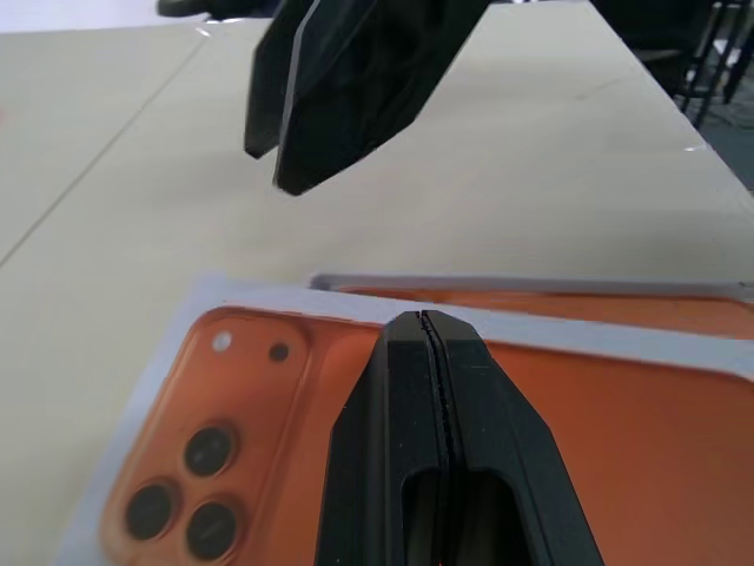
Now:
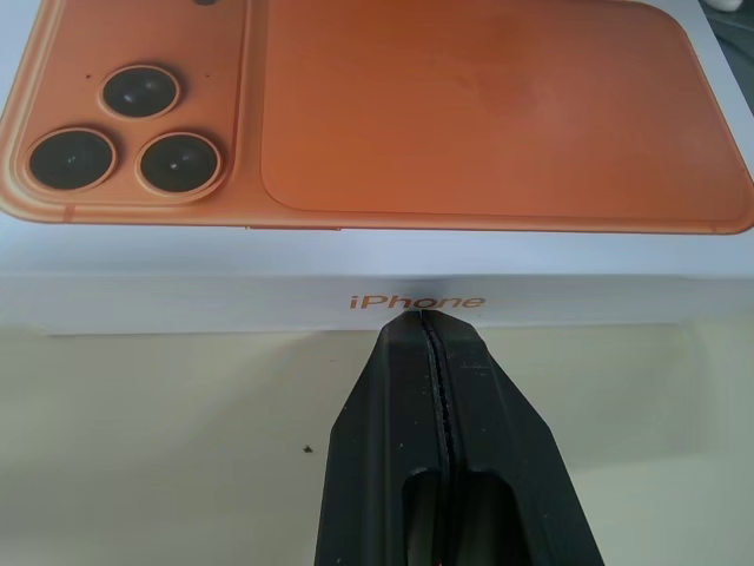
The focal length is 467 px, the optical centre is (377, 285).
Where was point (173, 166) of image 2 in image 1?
moved
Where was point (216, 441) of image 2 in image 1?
out of view
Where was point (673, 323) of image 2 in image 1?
out of view
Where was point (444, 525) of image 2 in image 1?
on the gripper
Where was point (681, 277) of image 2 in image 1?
out of view
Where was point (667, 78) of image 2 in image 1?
out of view
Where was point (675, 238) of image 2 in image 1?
out of view
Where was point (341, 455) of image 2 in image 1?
on the gripper
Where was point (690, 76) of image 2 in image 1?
out of view
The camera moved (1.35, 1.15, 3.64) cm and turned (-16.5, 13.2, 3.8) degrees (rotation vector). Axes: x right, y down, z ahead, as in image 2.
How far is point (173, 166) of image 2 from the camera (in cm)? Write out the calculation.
Same point in image 1: it moved, so can't triangulate
Depth by eye: about 8.2 cm
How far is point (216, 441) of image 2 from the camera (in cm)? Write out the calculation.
Same point in image 1: out of view, so can't triangulate
Depth by eye: about 10.1 cm
